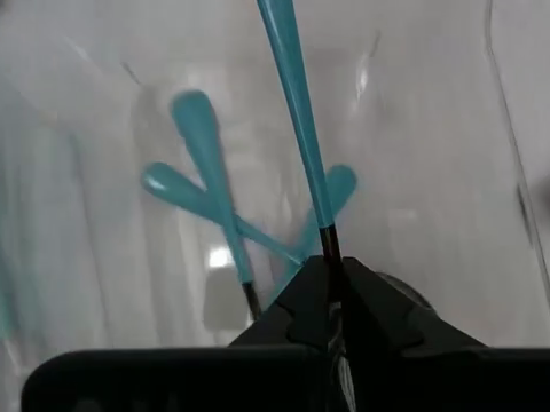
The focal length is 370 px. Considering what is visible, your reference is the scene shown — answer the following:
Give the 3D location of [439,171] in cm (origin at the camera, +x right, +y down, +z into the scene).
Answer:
(8.7, -1.9, 19.1)

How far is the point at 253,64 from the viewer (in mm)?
205

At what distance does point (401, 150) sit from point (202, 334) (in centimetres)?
13.9

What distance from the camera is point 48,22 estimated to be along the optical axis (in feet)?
0.700

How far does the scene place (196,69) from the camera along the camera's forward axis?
206mm

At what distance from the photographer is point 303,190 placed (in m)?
0.193

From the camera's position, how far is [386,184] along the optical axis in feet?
0.628

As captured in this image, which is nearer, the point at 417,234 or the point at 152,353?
the point at 152,353

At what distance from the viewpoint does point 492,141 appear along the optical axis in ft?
0.632

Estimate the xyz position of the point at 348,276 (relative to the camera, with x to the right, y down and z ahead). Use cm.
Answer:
(1.8, 1.7, 8.9)

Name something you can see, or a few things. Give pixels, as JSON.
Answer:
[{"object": "teal-handled spoon", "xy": [298, 104]}]

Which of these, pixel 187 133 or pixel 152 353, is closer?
pixel 152 353

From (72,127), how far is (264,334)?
0.186 m

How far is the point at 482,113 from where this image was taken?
19.5 cm

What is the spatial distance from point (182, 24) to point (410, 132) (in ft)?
0.457

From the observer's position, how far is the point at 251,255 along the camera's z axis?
18.7 cm

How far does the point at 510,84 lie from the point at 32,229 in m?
0.266
